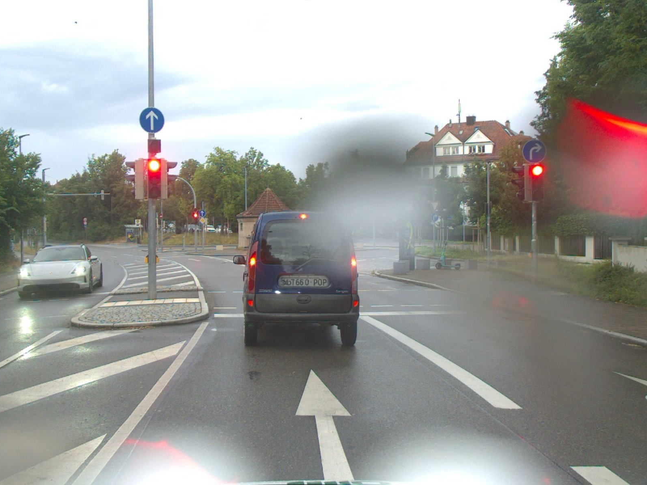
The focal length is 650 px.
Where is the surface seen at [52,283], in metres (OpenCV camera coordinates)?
(-7.43, 1.06, 17.70)

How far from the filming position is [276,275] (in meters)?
8.74

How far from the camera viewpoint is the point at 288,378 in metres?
8.58

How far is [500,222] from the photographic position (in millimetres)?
50076

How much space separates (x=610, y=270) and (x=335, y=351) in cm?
1112

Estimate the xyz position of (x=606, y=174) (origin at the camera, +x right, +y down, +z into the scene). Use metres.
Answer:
(7.30, -1.68, 17.07)

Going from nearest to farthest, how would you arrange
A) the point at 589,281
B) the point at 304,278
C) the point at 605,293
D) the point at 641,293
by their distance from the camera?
the point at 304,278
the point at 641,293
the point at 605,293
the point at 589,281

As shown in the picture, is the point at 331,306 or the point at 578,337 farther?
the point at 578,337

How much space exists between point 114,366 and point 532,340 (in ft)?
19.6

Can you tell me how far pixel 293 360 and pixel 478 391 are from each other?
8.31ft

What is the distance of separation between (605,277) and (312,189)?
63.7 metres

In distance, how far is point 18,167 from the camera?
130 ft

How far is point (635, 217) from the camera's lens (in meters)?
17.4

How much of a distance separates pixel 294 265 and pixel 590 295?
966 cm

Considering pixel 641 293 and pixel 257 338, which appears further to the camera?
pixel 641 293

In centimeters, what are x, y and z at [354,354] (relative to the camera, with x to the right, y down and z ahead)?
(41, 142, 870)

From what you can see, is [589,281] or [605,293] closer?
[605,293]

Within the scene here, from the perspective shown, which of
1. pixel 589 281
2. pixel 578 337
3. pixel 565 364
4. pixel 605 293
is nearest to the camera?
pixel 565 364

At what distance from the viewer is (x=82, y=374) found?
7442mm

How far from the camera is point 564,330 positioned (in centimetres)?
1093

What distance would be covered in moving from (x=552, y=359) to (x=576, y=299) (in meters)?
7.07

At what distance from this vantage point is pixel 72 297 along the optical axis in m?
17.9

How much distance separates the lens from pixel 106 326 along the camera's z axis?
10940 millimetres
